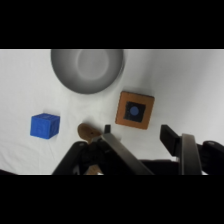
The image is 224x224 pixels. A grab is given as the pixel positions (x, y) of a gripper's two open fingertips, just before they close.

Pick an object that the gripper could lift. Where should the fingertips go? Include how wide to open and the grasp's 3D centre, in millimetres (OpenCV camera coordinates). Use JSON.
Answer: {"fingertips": [[37, 113], [58, 134]], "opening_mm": 89, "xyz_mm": [-195, 33, 365]}

